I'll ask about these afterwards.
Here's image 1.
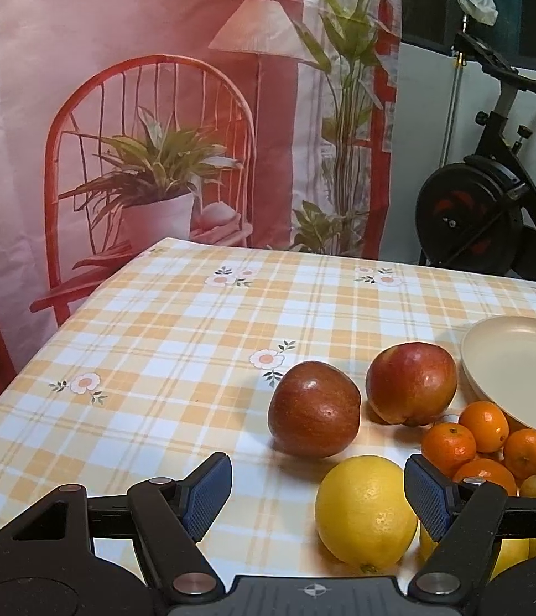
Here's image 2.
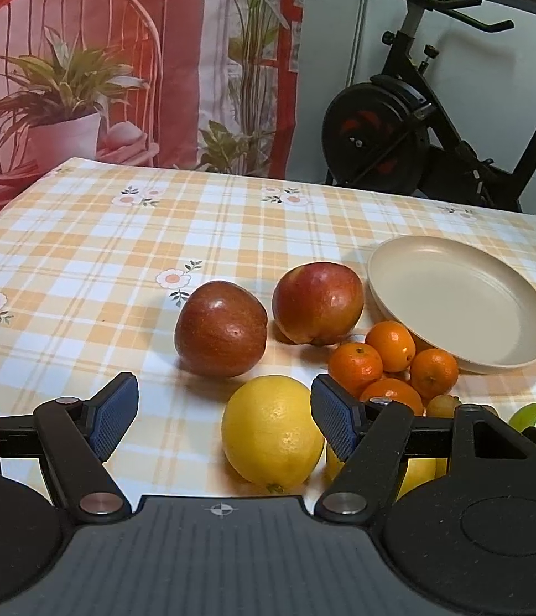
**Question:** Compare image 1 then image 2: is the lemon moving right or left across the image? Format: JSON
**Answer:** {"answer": "left"}

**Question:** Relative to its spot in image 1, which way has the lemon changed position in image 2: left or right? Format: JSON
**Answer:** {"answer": "left"}

